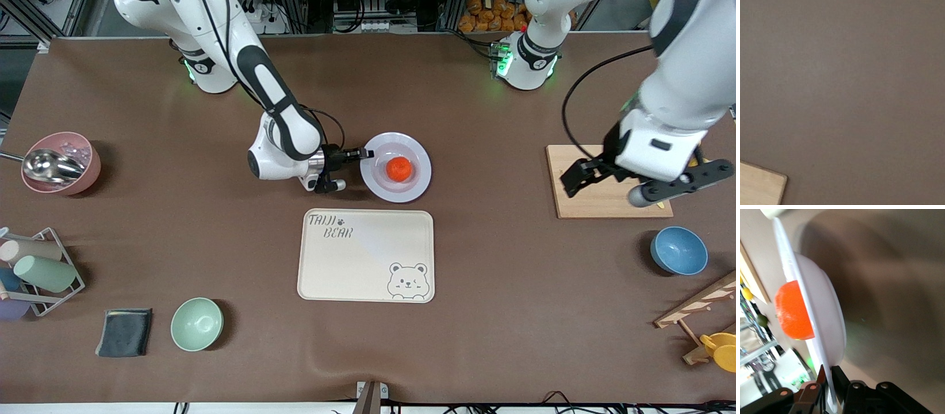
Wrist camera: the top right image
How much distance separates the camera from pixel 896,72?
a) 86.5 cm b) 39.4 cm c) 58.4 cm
c)

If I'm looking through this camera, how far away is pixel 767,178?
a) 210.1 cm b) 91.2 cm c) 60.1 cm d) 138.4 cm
c)

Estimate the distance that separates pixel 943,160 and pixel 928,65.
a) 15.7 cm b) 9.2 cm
a)

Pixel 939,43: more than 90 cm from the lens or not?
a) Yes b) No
b)

